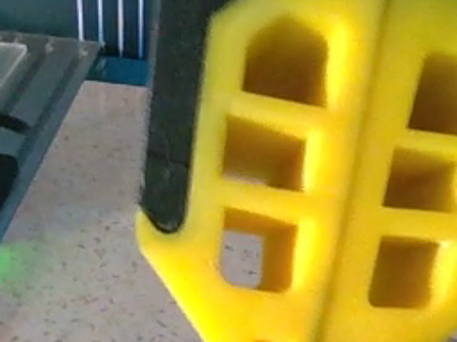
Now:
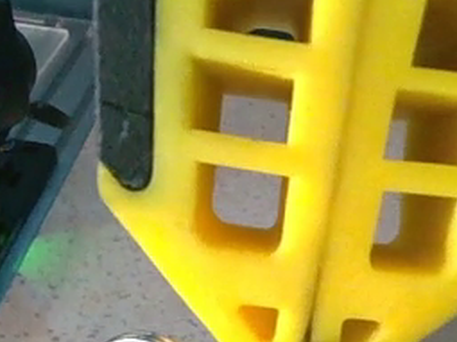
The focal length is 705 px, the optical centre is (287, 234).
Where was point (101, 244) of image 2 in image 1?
[66, 251]
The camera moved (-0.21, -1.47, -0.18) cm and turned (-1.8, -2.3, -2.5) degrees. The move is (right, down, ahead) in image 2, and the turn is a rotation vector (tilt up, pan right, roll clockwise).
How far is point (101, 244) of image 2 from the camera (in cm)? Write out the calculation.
Same point in image 1: (66, 251)
Lens distortion: small
Without the rotation = (66, 251) rotated by (1.8, 2.3, 2.5) degrees = (97, 220)
Disparity in y = 220 − 244 = -24 px
Pixels from centre = 220 − 234 = -14 px
Depth = (focal length × move down − pixels from centre × move ahead) ÷ disparity = (705 × (-1.47) − (-14) × (-0.18)) ÷ (-24) = (-1036.35 − 2.52) ÷ (-24) = -1038.87 ÷ (-24) = 43.3 cm
